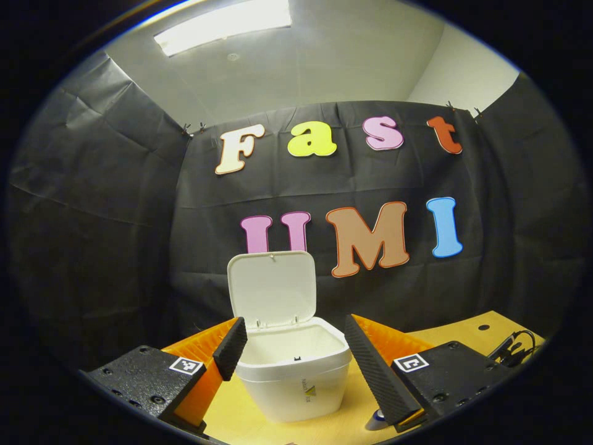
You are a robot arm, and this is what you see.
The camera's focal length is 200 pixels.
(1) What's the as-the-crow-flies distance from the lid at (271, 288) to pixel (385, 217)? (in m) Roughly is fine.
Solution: 0.54 meters
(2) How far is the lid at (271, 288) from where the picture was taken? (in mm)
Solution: 399 millimeters
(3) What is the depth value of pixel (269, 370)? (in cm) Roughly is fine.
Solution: 21 centimeters
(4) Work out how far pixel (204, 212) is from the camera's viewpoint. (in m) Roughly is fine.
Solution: 0.87 meters
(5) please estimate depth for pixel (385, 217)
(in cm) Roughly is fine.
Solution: 71 centimeters
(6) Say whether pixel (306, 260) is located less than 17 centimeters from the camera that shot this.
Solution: no
